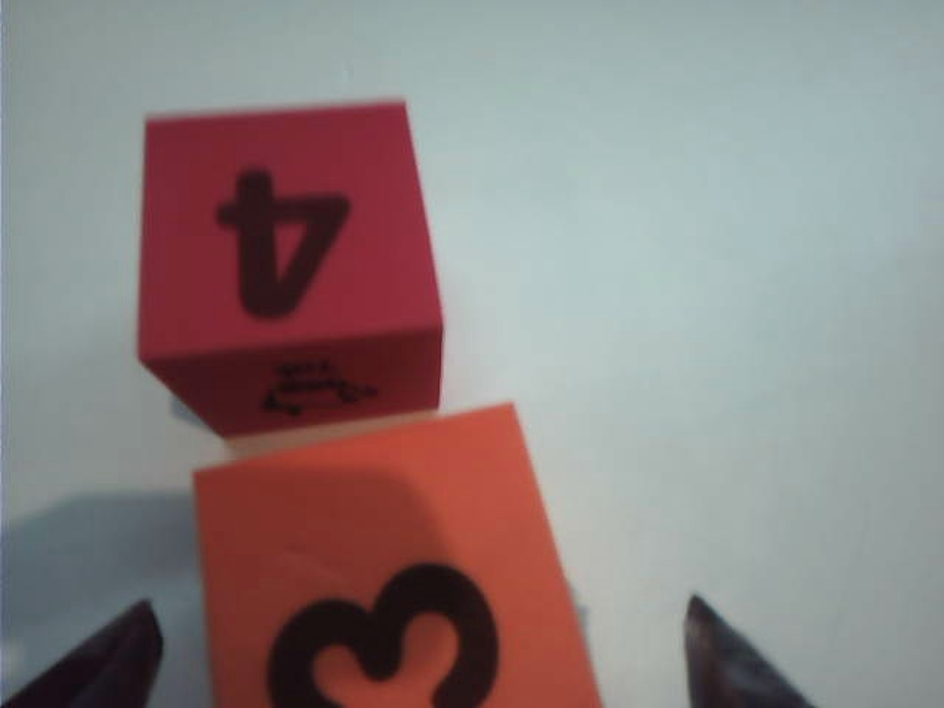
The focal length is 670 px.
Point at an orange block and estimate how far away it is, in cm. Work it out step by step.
Position in the image: (381, 567)
Endpoints: (209, 629), (555, 554)
Apparent size = sqrt((555 - 209)**2 + (629 - 554)**2) = 354 px
Physical size ~ 4.9 cm
Distance = focal length * physical size / apparent size = 670 * 4.9 / 354 = 9.3 cm
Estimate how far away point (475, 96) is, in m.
0.199
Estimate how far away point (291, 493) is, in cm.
10.1
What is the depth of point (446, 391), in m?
0.162
